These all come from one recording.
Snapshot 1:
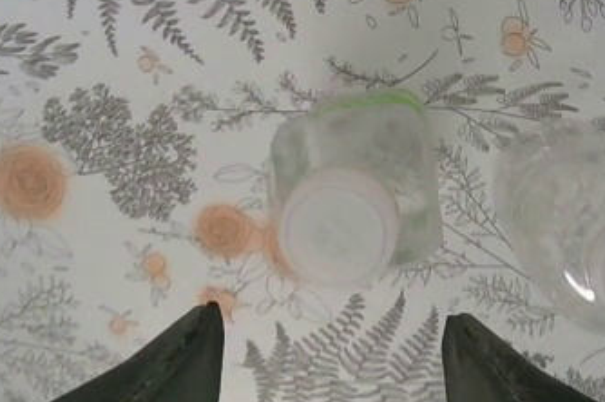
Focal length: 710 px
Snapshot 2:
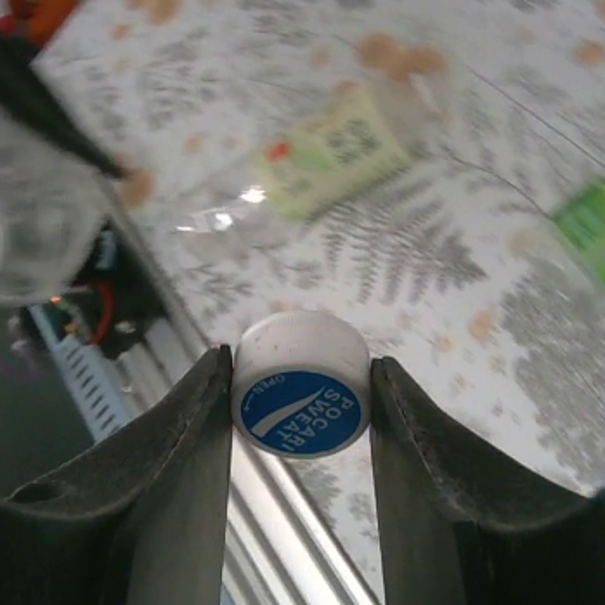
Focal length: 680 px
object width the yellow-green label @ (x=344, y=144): 2.5 inches
